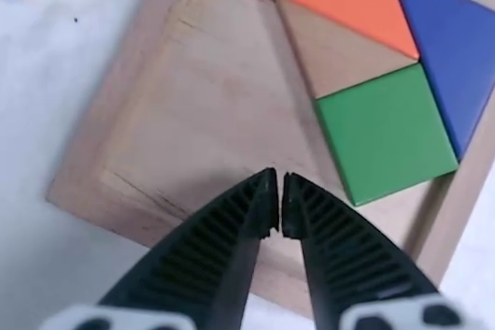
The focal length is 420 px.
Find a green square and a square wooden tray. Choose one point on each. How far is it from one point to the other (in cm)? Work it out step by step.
Green square: at (388, 142), depth: about 12.9 cm
Square wooden tray: at (202, 103), depth: about 13.7 cm
Gap in the image plane: about 6.0 cm
Depth gap = 13.7 - 12.9 = 0.8 cm
Total distance = sqrt(gap in the image plane^2 + depth gap^2) = sqrt(6.0^2 + 0.8^2) = 6.1 cm
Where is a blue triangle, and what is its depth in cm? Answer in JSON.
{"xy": [463, 39], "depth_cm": 13.2}
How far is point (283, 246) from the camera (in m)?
0.14
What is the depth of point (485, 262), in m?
0.14
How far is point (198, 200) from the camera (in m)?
0.14
